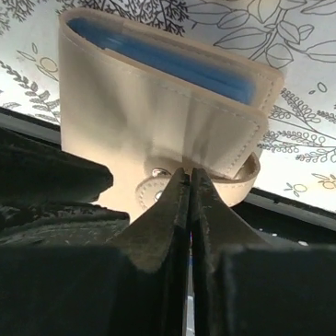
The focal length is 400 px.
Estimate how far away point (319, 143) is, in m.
0.155
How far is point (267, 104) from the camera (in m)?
0.140
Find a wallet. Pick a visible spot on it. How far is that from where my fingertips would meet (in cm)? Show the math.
Where the fingertips would meet: at (191, 178), depth ≈ 14.9 cm
Wallet: at (158, 101), depth ≈ 13.2 cm
Ahead = object depth − fingertip depth = 13.2 − 14.9 = -1.7 cm
Right of the fingertips ≈ -1.1 cm
Down from the fingertips ≈ -2.7 cm
Total distance = √(ahead² + right² + down²) = √((-1.7)² + (-1.1)² + (-2.7)²) = 3.4 cm
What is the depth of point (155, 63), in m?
0.134
